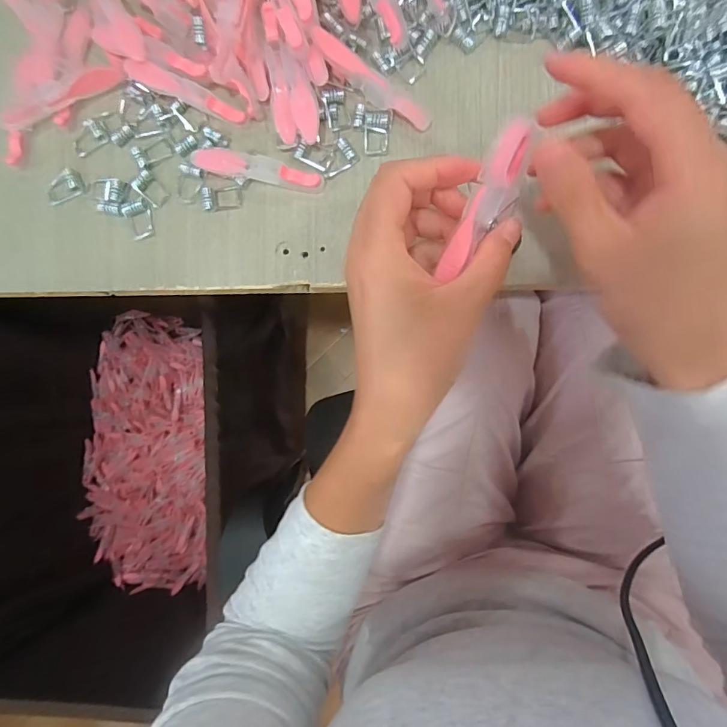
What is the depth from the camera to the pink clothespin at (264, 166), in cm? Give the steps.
Edges: (190, 157), (323, 181)
True span across the line of sight ~ 7.9 cm
Span in pixels = sqrt((323 - 190)**2 + (181 - 157)**2) = 135 px
Focal length ~ 450 px
Depth = focal length * true span / span in pixels = 450 * 7.9 / 135 = 26.3 cm
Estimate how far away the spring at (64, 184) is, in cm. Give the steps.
Edges: (47, 193), (82, 177)
True span across the line of sight ~ 2.4 cm
Span in pixels = sqrt((82 - 47)**2 + (193 - 177)**2) = 38 px
Depth = focal length * true span / span in pixels = 450 * 2.4 / 38 = 28.4 cm
